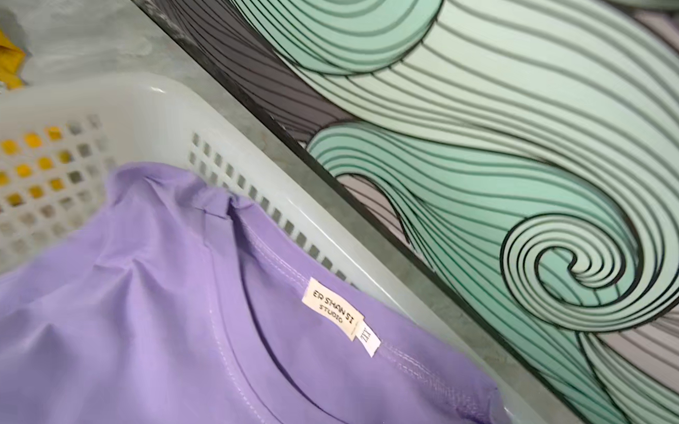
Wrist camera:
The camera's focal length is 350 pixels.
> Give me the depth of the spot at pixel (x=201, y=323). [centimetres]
20.9 cm, roughly.
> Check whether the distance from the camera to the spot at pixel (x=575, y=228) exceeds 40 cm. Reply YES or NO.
NO
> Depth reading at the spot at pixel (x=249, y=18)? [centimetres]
Close to 40.9 cm.
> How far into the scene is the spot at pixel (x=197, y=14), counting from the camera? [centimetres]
The spot at pixel (x=197, y=14) sits about 45.7 cm away.
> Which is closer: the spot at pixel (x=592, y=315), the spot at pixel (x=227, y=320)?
The spot at pixel (x=227, y=320) sits closer.
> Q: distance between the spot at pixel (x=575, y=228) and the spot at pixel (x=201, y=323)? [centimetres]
28.8 cm or so.
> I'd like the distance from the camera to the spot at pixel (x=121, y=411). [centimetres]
Estimated at 17.6 cm.
